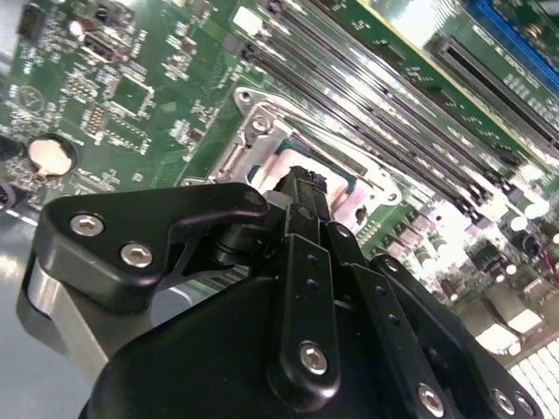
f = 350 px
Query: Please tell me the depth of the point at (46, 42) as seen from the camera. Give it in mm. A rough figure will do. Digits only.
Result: 151
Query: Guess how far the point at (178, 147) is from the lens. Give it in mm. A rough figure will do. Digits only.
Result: 175
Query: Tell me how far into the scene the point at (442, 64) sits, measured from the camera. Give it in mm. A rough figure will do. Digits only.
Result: 153
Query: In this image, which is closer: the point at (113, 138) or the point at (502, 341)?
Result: point at (113, 138)
